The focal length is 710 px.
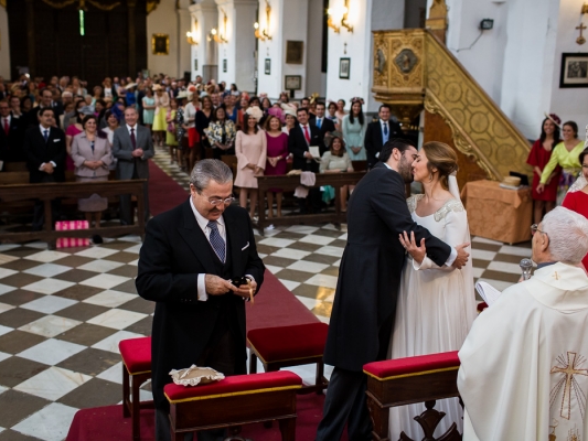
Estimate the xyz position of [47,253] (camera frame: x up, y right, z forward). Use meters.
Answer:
(-0.40, -3.00, 8.67)

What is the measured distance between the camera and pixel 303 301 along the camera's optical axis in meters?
7.05

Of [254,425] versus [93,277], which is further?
[93,277]

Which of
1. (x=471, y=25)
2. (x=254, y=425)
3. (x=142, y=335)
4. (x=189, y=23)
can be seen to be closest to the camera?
(x=254, y=425)

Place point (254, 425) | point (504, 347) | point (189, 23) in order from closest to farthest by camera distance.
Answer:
point (504, 347)
point (254, 425)
point (189, 23)

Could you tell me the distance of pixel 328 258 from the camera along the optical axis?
8.61 meters

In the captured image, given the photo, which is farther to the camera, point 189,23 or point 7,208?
point 189,23

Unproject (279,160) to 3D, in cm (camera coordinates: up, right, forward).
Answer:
(89, -21, 1045)

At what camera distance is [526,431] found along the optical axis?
2.80 m

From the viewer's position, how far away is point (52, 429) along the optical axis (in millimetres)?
4535

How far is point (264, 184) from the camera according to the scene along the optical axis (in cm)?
973

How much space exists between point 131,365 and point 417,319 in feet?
5.38

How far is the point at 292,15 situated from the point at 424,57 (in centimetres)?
805

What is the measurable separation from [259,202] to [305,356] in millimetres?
5434

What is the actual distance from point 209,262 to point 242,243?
0.22 m

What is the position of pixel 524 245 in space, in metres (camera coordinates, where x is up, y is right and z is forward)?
(-0.33, 3.09, 9.40)

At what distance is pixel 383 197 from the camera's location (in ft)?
12.1

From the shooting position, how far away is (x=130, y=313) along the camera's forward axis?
6.62m

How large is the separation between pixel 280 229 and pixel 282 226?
0.19 m

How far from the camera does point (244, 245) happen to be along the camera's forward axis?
3605 mm

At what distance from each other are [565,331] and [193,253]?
1725 mm

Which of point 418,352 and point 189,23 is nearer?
point 418,352

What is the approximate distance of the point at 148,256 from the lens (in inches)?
134
